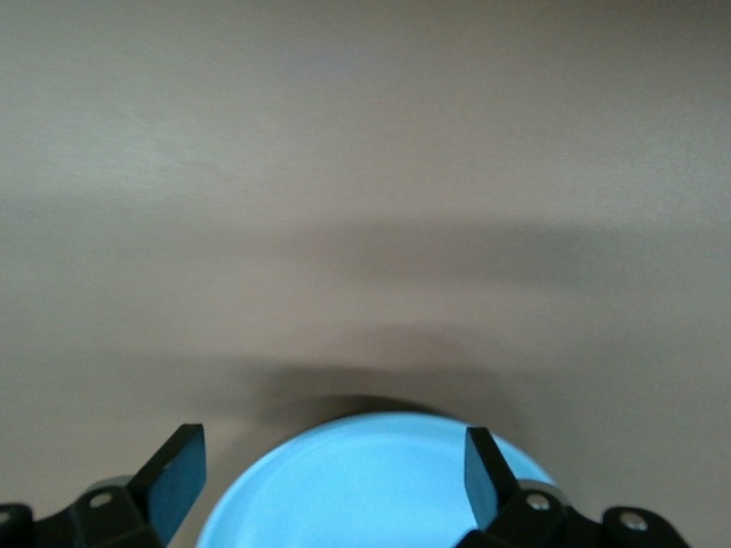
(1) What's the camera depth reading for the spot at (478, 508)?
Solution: 5.1 inches
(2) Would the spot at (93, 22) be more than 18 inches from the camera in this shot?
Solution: nope
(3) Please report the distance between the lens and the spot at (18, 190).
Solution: 8.3 inches
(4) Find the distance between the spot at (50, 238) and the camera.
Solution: 8.4 inches
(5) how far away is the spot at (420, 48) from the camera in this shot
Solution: 8.0 inches
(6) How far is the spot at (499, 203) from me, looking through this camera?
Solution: 8.5 inches
